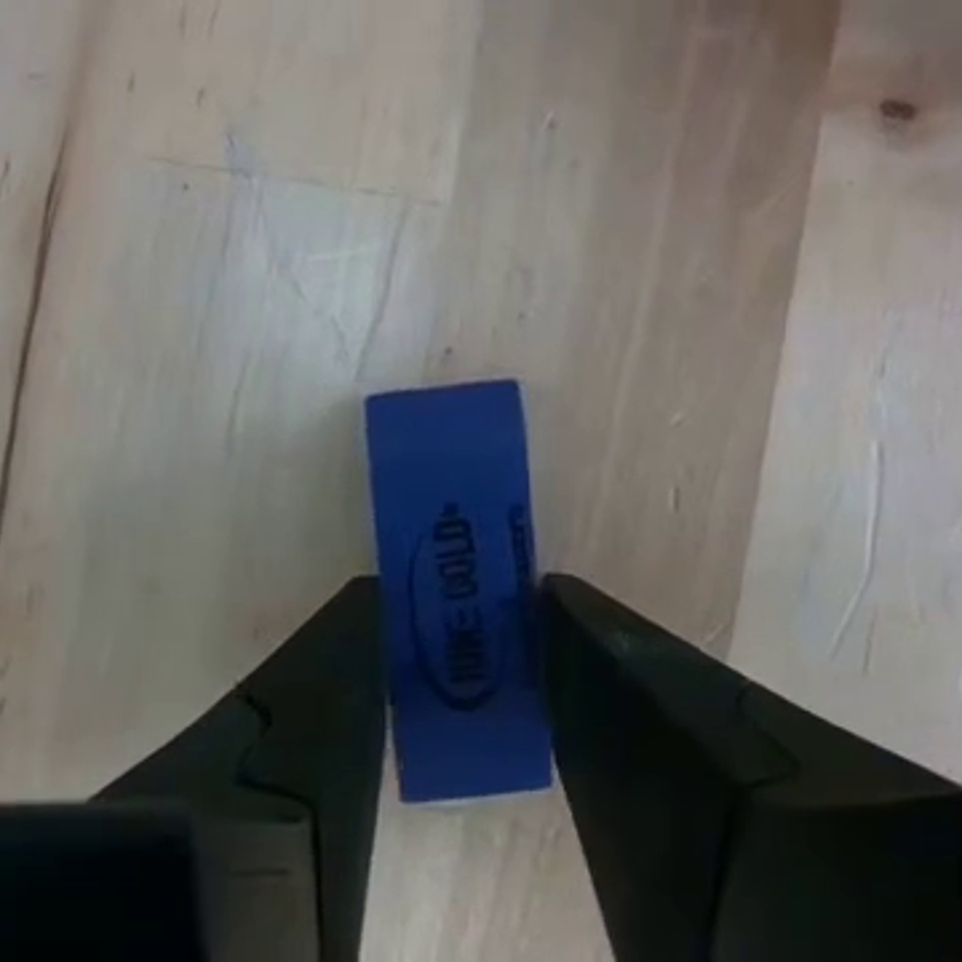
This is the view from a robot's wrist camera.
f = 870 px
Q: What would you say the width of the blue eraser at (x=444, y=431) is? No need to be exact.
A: Approximately 17 millimetres
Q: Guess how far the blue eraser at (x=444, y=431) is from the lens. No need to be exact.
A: Approximately 99 millimetres
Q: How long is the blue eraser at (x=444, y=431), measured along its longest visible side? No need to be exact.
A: Approximately 46 millimetres
